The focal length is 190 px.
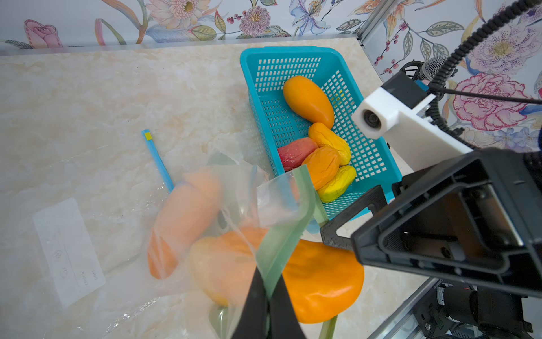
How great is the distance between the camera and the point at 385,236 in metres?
0.102

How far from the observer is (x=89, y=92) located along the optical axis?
1.179 feet

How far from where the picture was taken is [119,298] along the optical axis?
11.03 inches

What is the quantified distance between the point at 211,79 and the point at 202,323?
448mm

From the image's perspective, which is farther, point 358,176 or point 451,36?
point 451,36

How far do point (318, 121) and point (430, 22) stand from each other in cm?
49.7

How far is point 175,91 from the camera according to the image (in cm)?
41.2

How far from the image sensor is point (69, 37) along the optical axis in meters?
0.378

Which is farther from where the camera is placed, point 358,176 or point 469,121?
point 469,121

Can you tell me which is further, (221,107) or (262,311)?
(221,107)

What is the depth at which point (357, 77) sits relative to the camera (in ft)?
2.060

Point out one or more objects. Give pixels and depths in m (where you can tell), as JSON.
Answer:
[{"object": "blue zipper", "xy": [158, 159], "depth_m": 0.353}, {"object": "orange mango", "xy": [319, 282]}, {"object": "blue basket", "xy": [293, 51], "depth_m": 0.415}, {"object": "clear zip-top bag", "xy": [205, 205]}]

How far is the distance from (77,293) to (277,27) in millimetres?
694

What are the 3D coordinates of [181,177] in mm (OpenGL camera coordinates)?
(-164, -22, -358)

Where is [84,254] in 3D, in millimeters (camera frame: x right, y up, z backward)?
(-276, -125, -285)

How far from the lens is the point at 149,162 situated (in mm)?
351

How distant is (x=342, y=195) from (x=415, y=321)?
29.2 centimetres

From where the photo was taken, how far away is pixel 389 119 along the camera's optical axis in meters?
0.144
